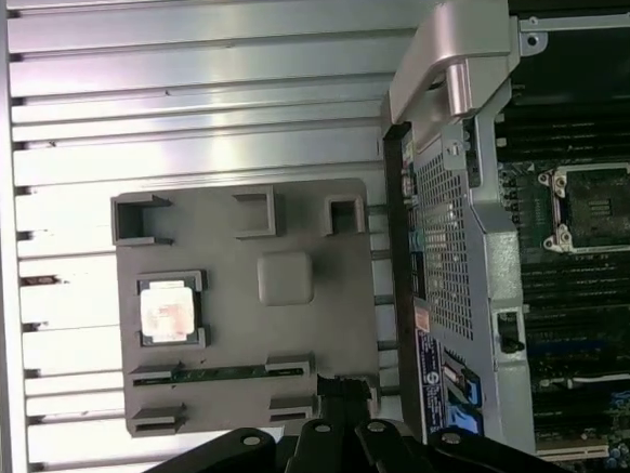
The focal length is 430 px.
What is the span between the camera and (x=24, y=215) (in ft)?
1.22

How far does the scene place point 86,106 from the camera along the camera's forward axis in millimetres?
376

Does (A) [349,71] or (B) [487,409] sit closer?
(B) [487,409]

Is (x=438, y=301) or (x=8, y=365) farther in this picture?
(x=8, y=365)

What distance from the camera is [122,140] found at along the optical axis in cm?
37.7

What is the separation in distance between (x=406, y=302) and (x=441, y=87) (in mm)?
182

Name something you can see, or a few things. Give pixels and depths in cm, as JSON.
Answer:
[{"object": "cpu", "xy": [168, 311], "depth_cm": 35.0}, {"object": "open socket", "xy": [604, 200], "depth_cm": 36.1}, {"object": "tray", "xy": [297, 338], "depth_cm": 36.7}]

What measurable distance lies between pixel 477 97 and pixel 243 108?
8.81 inches

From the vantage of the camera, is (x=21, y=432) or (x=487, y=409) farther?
(x=21, y=432)

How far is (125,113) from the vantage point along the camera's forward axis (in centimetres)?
37.7

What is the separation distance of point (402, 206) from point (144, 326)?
9.22 inches

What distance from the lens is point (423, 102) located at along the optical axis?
0.27m

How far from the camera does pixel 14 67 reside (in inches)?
14.78

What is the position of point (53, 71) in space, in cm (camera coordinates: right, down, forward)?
(-23.2, -14.6, 37.6)

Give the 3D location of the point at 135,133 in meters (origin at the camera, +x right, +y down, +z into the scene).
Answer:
(-0.158, -0.091, 0.377)

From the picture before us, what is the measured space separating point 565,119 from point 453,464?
352 millimetres

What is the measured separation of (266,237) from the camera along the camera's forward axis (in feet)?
1.21

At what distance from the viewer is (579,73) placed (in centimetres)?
29.7
